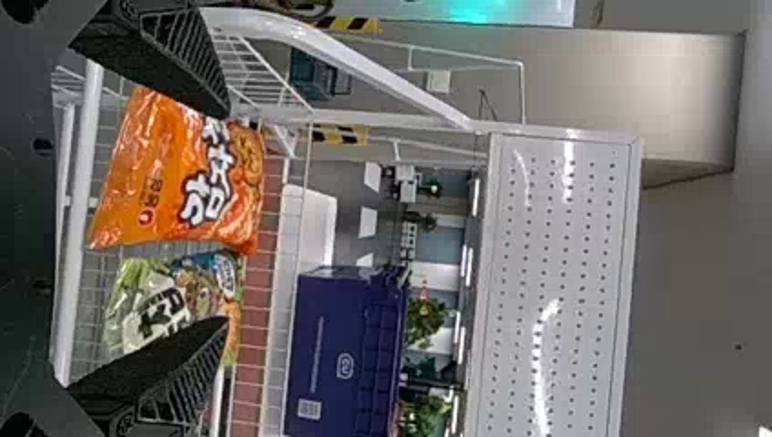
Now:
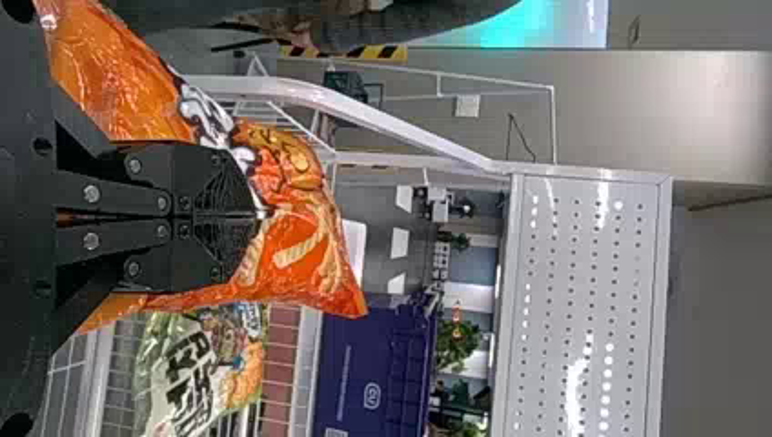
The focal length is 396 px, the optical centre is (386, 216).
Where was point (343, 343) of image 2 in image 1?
[316, 314]
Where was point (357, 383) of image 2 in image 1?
[331, 354]
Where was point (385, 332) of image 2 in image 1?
[358, 303]
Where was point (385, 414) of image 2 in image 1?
[357, 384]
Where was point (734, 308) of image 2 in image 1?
[681, 279]
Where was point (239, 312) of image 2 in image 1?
[213, 271]
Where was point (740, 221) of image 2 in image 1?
[689, 197]
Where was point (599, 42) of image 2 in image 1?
[567, 21]
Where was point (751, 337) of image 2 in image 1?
[694, 305]
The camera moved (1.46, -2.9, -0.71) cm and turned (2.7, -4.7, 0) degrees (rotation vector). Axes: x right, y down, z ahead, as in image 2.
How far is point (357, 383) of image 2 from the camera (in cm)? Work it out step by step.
Same point in image 1: (331, 354)
Lens distortion: small
Corrected for the turn = (331, 354) rotated by (-2.7, 4.7, 0) degrees = (363, 374)
Disparity in y = 374 - 383 = -9 px, too small to triangulate
Depth ≈ 116.1 cm
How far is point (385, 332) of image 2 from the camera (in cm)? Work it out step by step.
Same point in image 1: (358, 303)
Lens distortion: small
Corrected for the turn = (358, 303) rotated by (-2.7, 4.7, 0) degrees = (390, 323)
Disparity in y = 323 - 332 = -9 px, too small to triangulate
Depth ≈ 115.2 cm
